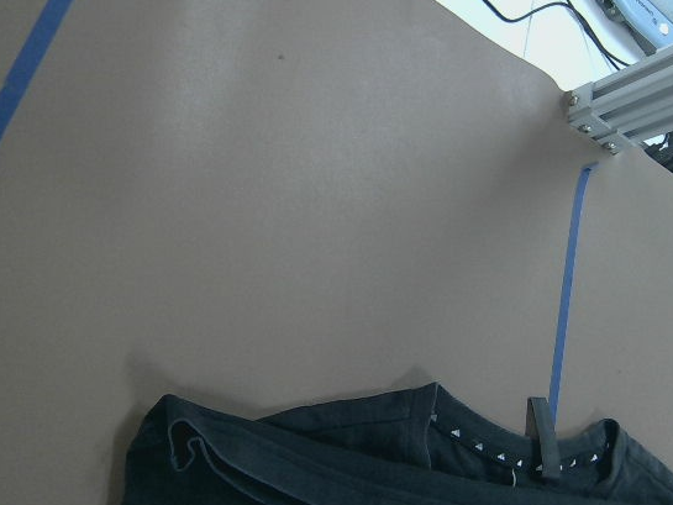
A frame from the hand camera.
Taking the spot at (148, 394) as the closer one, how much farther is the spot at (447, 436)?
3.1 inches.

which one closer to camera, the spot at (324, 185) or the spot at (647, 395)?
The spot at (324, 185).

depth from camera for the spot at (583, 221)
19.0 inches.

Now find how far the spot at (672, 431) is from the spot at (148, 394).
17.3 inches.

